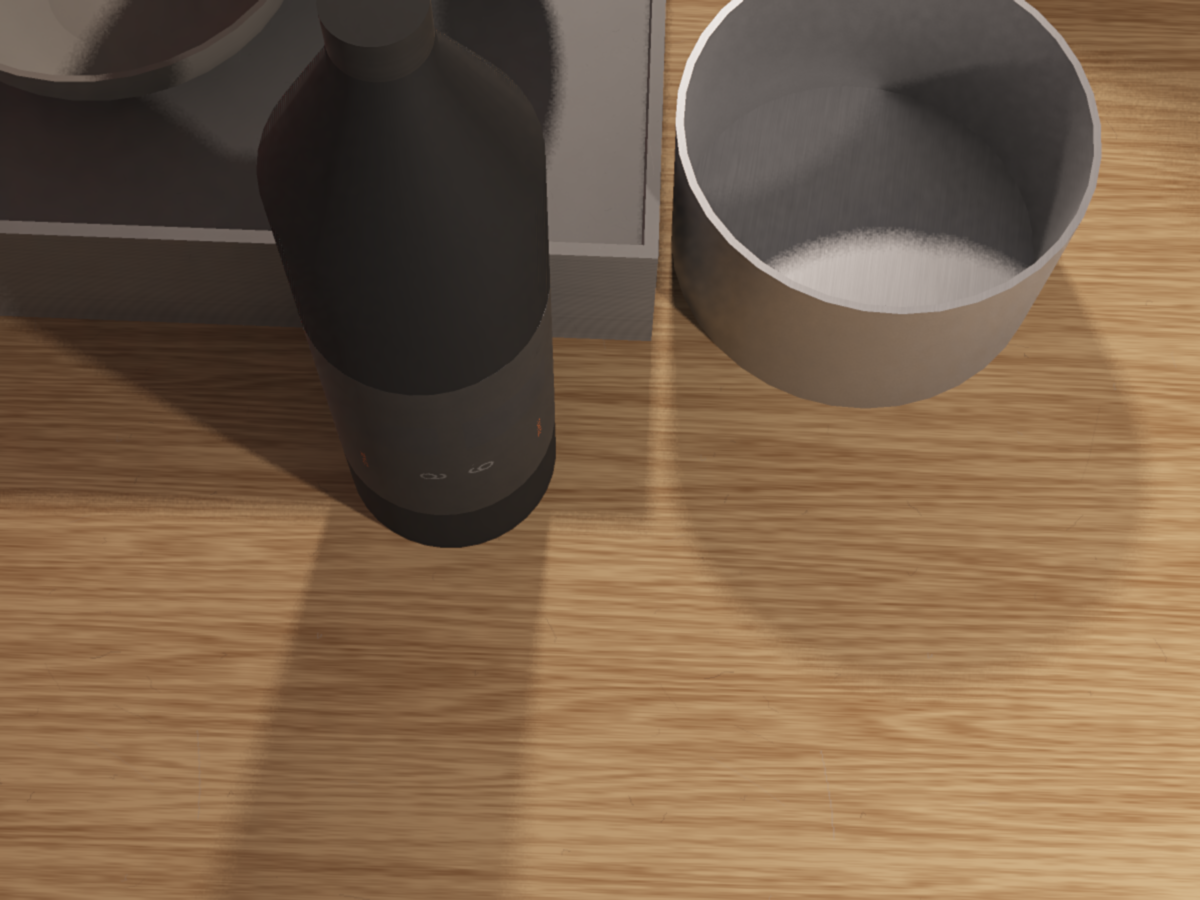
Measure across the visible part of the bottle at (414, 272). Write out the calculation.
Physical size ≈ 8.4 cm
Endpoints: (287, 277), (549, 267)
Size in pixels = sqrt((549 - 287)^2 + (277 - 267)^2) = 262 px
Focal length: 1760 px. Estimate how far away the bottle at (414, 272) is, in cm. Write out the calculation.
Distance = focal length * physical size / size in pixels = 1760 * 8.4 / 262 = 56.4 cm
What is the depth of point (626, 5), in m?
0.836
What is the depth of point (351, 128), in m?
0.488
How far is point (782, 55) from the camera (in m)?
0.785
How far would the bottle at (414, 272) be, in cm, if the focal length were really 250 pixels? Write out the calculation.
Distance = focal length * physical size / size in pixels = 250 * 8.4 / 262 = 8.0 cm
